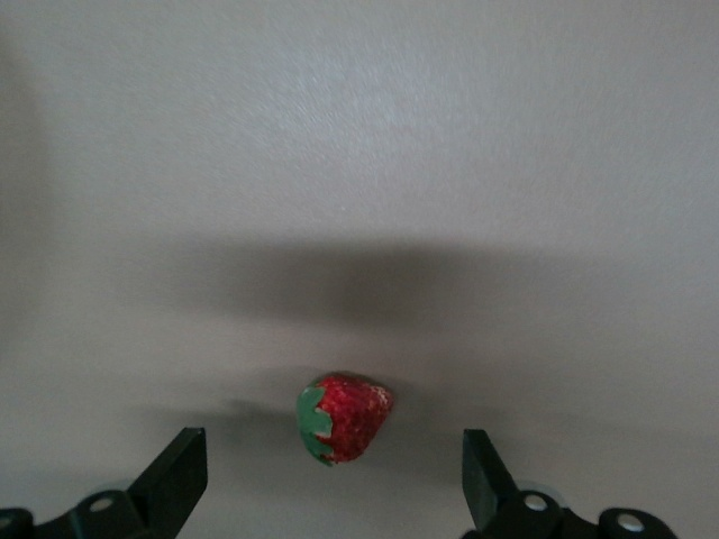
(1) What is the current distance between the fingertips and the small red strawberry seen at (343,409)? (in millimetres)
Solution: 18
